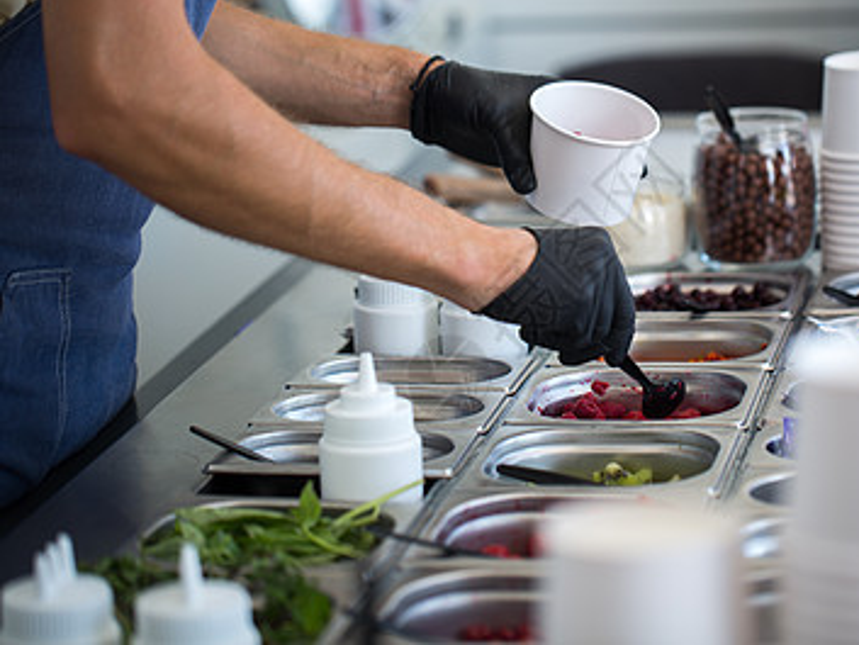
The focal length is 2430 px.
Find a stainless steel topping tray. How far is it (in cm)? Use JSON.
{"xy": [609, 449], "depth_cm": 163.1}
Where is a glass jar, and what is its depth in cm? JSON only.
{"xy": [755, 188], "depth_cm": 203.0}
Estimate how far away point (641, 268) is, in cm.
209.2
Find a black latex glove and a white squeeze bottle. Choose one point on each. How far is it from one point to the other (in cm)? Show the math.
Black latex glove: at (573, 298), depth ≈ 157.0 cm
White squeeze bottle: at (368, 441), depth ≈ 148.1 cm
Offset across the image ≈ 15.3 cm
Depth offset = 157.0 - 148.1 = 8.9 cm
Total distance = √(offset across the image² + depth offset²) = √(15.3² + 8.9²) = 17.7 cm
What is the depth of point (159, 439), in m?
1.670
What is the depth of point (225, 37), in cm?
184.8
